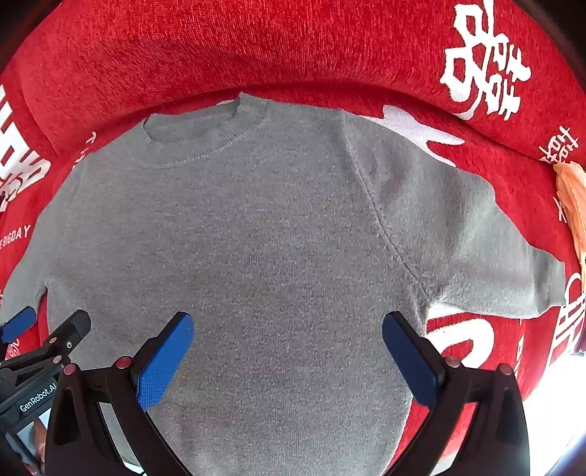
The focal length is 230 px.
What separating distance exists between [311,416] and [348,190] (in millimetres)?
194

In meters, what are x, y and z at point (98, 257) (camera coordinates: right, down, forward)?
(-0.203, 0.009, 0.177)

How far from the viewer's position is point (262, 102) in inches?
8.31

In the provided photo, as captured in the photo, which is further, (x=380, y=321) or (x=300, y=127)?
(x=300, y=127)

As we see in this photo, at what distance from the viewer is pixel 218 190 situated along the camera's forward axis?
0.190m

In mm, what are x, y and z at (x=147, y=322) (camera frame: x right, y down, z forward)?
(-124, 64, 162)

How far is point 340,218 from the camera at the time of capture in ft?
0.592

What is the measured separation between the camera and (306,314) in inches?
6.44

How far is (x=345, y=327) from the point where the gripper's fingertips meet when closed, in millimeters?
58

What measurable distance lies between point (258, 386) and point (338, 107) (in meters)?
0.291

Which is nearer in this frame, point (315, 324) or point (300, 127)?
point (315, 324)

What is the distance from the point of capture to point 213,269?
0.568 ft

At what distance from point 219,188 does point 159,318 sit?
126 mm

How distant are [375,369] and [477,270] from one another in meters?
0.141

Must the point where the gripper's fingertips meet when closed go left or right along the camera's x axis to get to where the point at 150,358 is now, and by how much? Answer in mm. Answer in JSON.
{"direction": "left", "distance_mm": 53}

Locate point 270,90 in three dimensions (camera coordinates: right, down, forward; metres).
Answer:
(-0.023, -0.193, 0.225)

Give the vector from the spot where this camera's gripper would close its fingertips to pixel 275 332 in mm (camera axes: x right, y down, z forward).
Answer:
(-11, 26, 32)

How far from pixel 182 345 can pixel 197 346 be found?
79mm

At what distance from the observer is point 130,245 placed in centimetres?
18.0

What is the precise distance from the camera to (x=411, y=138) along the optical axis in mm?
208

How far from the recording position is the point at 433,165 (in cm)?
19.2

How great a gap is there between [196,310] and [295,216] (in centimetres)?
11.1

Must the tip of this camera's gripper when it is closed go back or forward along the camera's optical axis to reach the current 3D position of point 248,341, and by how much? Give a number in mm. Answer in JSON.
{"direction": "forward", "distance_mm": 30}

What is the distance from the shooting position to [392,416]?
0.467 ft
